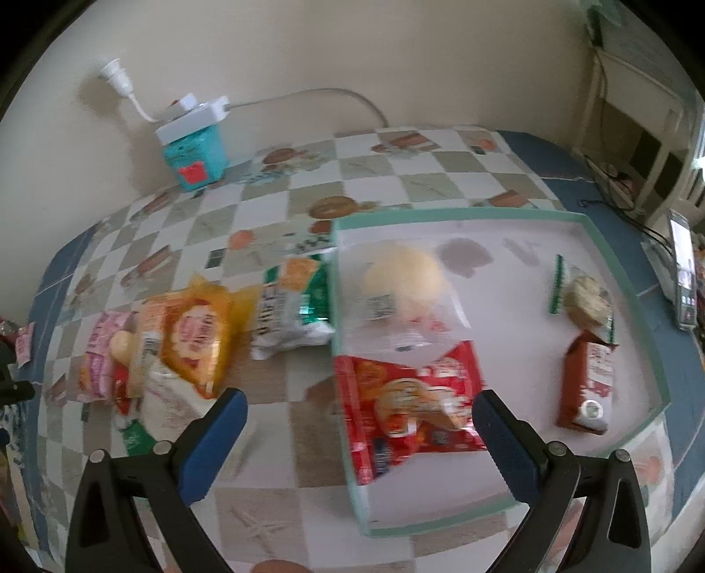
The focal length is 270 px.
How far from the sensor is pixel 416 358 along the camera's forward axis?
0.166 metres

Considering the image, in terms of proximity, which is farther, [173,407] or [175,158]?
[175,158]

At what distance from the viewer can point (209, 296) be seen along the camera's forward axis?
7.07 inches

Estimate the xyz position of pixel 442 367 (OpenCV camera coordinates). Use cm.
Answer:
(4.6, 3.0, 13.8)

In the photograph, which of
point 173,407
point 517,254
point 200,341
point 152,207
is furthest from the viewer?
point 152,207

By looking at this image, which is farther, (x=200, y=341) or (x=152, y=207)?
(x=152, y=207)

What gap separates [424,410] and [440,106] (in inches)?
18.81

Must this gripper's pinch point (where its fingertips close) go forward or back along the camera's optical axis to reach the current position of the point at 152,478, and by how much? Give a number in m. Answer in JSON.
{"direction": "back", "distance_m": 0.082}

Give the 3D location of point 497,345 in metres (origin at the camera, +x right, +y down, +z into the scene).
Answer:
(0.106, 0.026, 0.184)

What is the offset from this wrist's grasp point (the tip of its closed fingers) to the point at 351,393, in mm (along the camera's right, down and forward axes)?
(-4, 10, 20)

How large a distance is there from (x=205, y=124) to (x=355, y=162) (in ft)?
0.735

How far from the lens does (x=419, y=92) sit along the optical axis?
13.07 inches

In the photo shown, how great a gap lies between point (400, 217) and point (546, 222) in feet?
0.550

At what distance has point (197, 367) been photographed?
0.510 feet

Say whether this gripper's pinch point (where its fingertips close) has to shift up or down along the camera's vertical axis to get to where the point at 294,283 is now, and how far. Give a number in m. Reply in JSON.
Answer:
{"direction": "up", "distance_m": 0.055}

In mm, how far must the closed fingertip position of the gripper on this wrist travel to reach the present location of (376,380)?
16

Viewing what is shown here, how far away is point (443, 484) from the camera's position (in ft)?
0.461

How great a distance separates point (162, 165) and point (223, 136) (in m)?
0.132

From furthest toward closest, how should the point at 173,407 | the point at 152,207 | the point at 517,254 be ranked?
the point at 152,207 > the point at 517,254 > the point at 173,407

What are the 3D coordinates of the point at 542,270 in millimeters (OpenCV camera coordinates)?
(178, -39, 216)

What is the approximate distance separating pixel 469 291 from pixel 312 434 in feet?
0.535

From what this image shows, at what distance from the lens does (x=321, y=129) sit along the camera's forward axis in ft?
1.222

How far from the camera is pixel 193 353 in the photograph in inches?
6.15

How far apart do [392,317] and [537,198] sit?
0.924ft

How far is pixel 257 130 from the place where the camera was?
348 millimetres

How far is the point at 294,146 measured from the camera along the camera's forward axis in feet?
1.193

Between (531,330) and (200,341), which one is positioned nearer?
(200,341)
